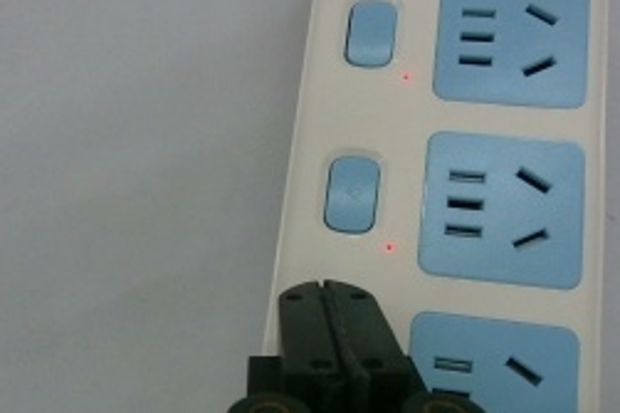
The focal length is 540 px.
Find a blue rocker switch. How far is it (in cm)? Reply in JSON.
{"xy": [351, 194], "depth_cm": 12.3}
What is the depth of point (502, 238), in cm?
11.7
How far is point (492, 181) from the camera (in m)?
0.12
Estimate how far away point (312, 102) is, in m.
0.13
